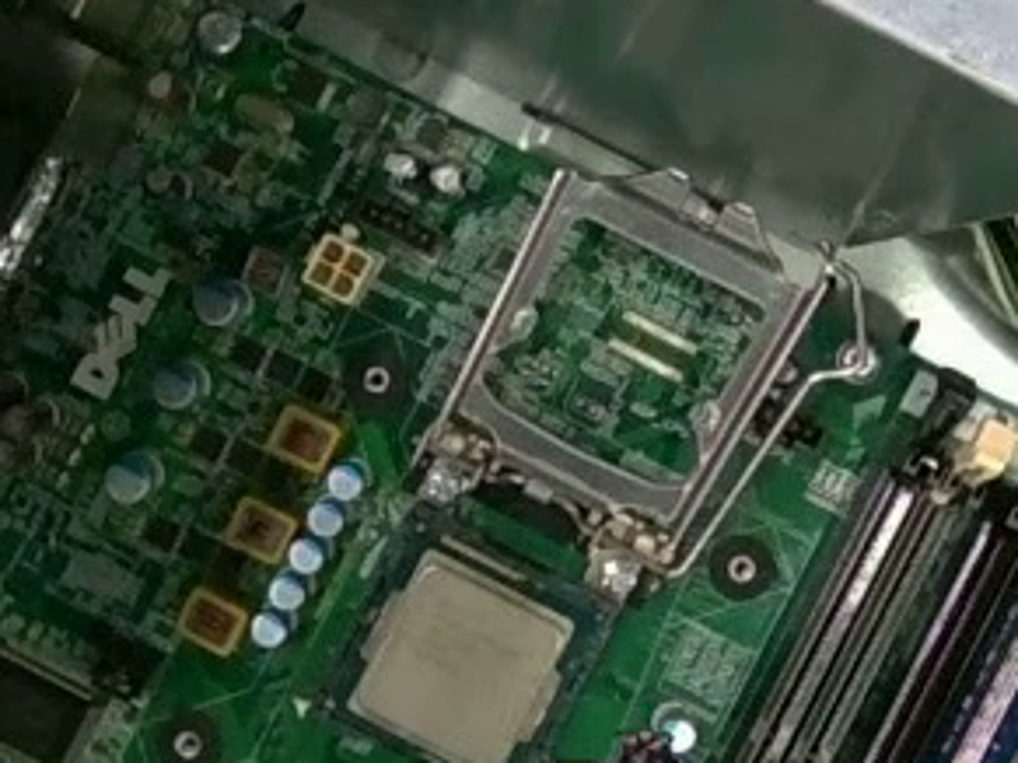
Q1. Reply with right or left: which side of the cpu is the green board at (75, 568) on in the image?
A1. left

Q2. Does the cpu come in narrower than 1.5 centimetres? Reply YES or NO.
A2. NO.

